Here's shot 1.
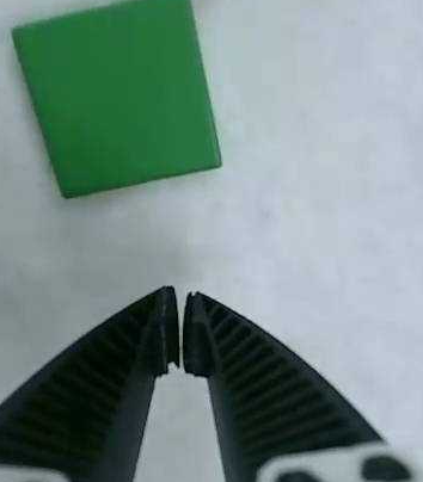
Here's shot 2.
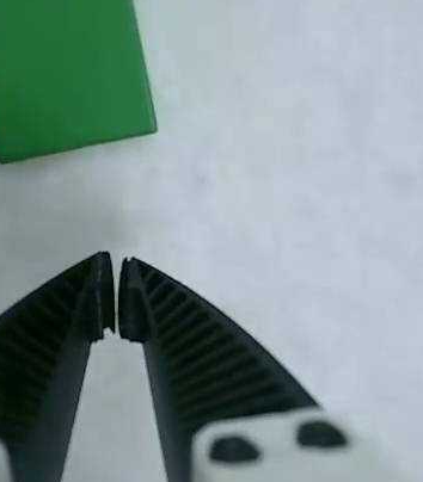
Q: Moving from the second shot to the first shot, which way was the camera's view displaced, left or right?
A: left
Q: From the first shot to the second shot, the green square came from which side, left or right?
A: right
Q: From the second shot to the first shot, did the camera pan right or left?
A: left
